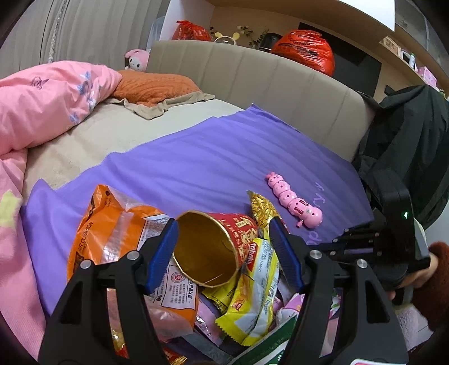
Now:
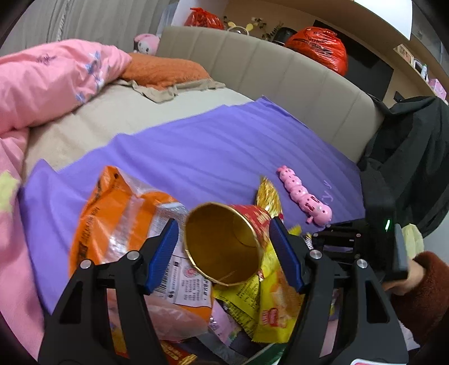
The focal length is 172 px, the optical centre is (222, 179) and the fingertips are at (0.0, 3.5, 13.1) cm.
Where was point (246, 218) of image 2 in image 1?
[222, 224]
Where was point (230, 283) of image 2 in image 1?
[214, 285]
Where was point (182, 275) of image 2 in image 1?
[170, 281]
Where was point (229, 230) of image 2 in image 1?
[212, 236]
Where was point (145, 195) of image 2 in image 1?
[133, 209]
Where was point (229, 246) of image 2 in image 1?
[213, 251]
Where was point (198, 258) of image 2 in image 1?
[185, 264]
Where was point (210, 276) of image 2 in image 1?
[196, 280]
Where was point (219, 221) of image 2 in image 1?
[201, 228]
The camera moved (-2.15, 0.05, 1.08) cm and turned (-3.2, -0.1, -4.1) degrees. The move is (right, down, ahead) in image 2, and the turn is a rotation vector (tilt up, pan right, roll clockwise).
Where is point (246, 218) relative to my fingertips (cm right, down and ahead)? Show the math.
In image 1: (222, 224)
Lens distortion: small
Without the rotation = (222, 224) rotated by (3.2, 0.1, 4.1) degrees = (219, 214)
Shift in x = 219 - 246 = -27 px
Pixels from centre = 219 - 222 = -3 px
Depth = (focal length · move right - pixels from centre · move ahead) / shift = (172 · (-2.15) - (-3) · 1.08) / (-27) = (-369.8 - (-3.24)) / (-27) = -366.56 / (-27) = 13.6 cm
Right of the camera = (x - centre x) · depth / focal length = (246 - 222) · 13.6 / 172 = 1.9 cm
Down from the camera = (y - centre y) · depth / focal length = (218 - 179) · 13.6 / 172 = 3.1 cm
From the fingertips = (right, down, depth) - fingertips = (1.9, 3.1, 13.6) - (0.0, 3.5, 13.1) = (1.9, -0.4, 0.5) cm
Would closing now pinch that exact spot? maybe
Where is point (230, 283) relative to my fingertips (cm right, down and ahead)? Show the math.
In image 1: (214, 285)
Lens distortion: too large to triangulate
Depth ≈ 12.5 cm
Right of the camera ≈ 0.7 cm
Down from the camera ≈ 8.7 cm
From the fingertips = (right, down, depth) - fingertips = (0.7, 8.7, 12.5) - (0.0, 3.5, 13.1) = (0.7, 5.2, -0.6) cm
Would closing now pinch that exact spot? no
